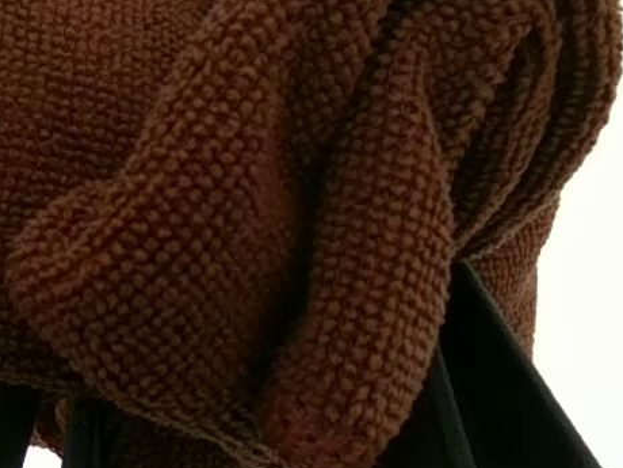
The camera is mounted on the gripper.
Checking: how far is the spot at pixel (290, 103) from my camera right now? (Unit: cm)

The spot at pixel (290, 103) sits about 9.0 cm away.

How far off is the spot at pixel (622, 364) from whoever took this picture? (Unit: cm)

About 24.9 cm from the camera.

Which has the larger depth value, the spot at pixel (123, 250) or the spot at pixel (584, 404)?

The spot at pixel (584, 404) is the more distant one.

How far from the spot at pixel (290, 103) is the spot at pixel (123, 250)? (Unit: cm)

Just about 2.2 cm.

